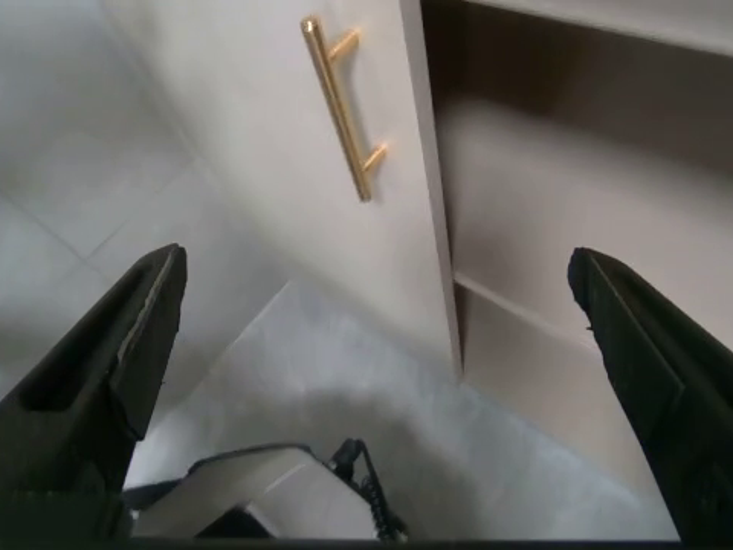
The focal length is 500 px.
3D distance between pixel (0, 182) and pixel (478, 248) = 21 in.
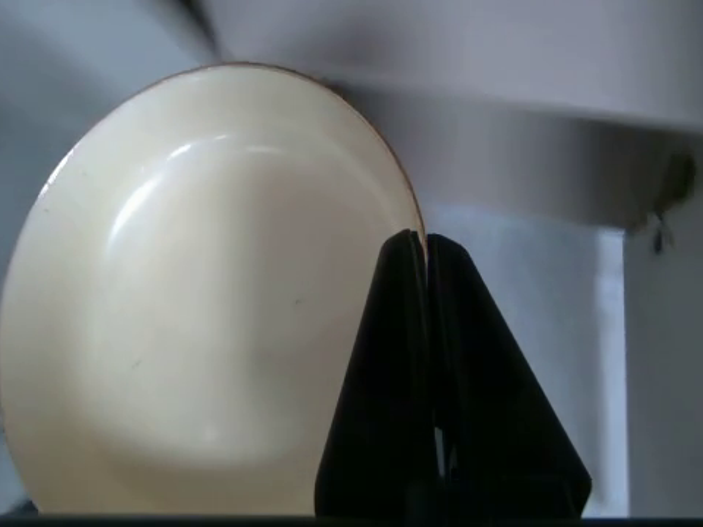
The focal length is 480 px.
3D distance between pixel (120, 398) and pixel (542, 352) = 24 in.
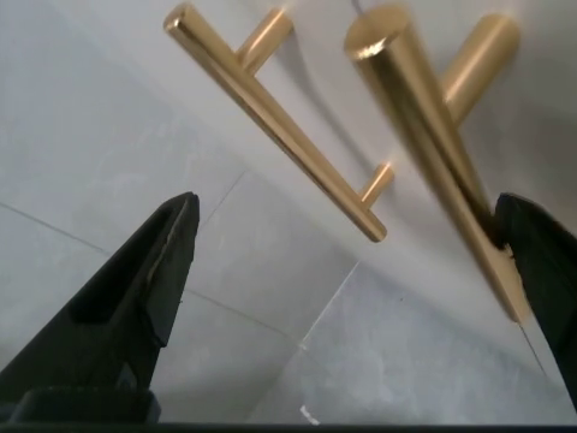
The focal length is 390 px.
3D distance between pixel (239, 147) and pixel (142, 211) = 6 in.
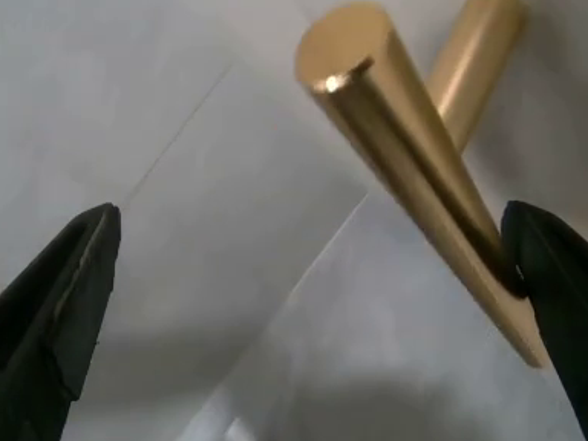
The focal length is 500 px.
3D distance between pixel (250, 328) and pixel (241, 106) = 16 in.
